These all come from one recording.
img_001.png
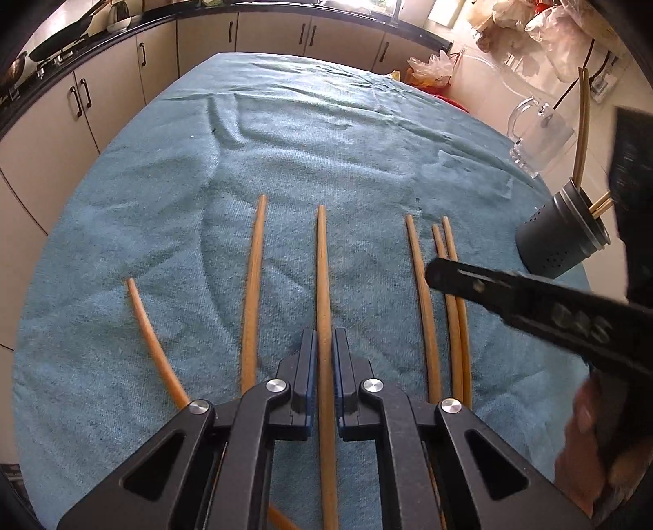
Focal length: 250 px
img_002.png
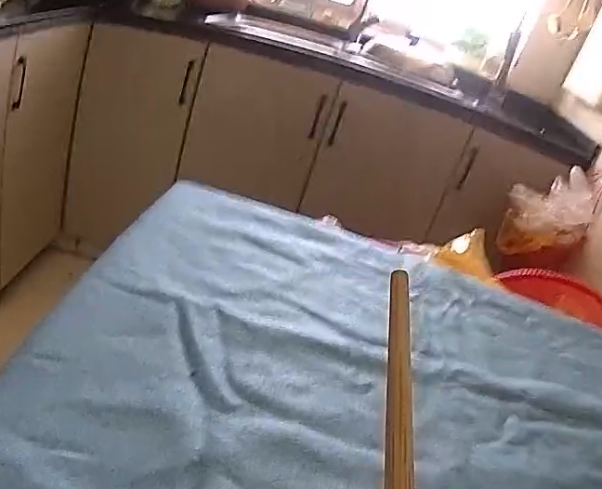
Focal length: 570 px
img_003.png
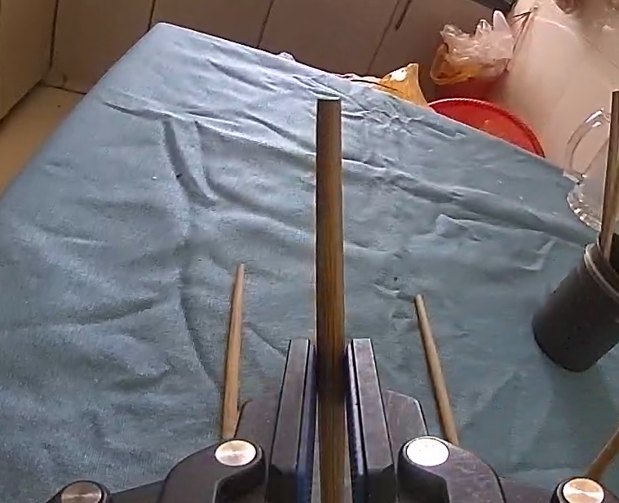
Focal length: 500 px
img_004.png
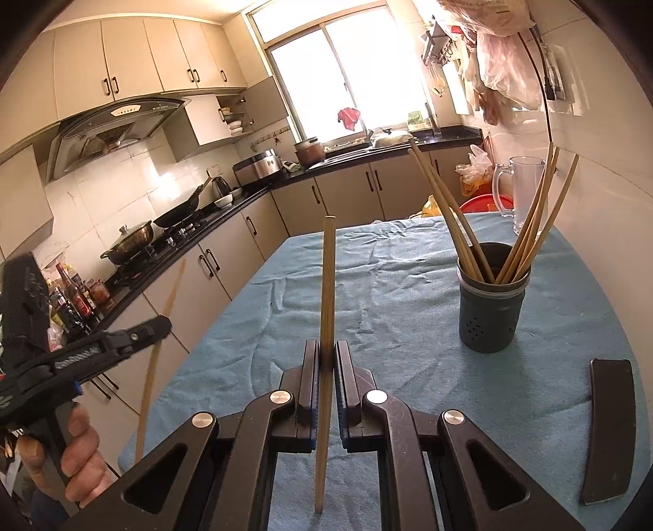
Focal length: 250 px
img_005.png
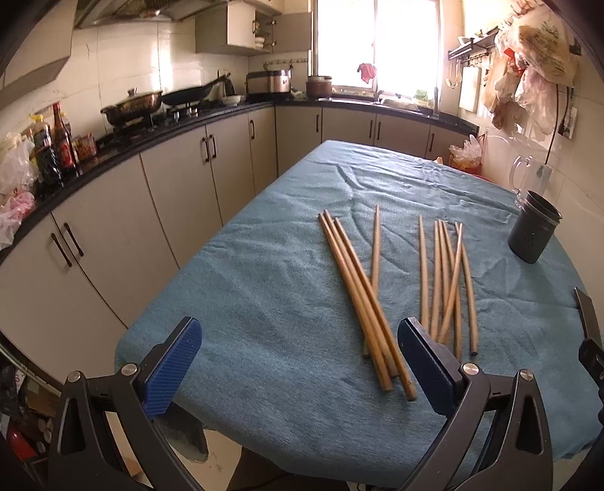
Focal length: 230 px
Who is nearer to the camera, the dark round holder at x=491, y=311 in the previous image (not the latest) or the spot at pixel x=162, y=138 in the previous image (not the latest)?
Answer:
I'd say the dark round holder at x=491, y=311 in the previous image (not the latest).
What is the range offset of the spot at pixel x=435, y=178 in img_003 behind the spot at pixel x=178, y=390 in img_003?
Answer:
26.6 cm behind.
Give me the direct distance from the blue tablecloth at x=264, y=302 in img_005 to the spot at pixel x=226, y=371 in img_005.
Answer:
I'd say 7.3 cm.
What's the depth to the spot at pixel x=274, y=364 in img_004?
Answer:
The camera is 33.6 cm from the spot at pixel x=274, y=364 in img_004.
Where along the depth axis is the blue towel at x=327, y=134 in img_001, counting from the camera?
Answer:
Looks like 21.4 cm.
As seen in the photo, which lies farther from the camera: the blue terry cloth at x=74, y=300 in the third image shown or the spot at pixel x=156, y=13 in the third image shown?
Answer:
the spot at pixel x=156, y=13 in the third image shown
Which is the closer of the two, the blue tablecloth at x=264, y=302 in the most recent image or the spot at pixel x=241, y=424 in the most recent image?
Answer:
That would be the spot at pixel x=241, y=424 in the most recent image.
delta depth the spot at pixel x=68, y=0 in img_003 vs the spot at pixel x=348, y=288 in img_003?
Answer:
By about 101.3 cm.
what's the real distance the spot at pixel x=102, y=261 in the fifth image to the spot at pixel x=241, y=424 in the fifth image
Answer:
Close to 80.5 cm.
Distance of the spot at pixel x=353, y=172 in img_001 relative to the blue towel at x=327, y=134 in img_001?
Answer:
Roughly 5.7 cm in a straight line.
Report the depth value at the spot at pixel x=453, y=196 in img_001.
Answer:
It's 21.8 cm away.
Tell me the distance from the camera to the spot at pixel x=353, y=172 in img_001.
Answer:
19.5 cm, roughly.
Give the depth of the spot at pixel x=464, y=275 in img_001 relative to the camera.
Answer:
11.1 cm, roughly.
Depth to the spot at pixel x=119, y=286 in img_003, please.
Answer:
Somewhere near 30.2 cm.
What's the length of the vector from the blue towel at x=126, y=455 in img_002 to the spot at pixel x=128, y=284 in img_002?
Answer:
Just about 17.2 cm.
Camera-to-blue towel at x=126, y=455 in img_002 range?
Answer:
Somewhere near 29.6 cm.
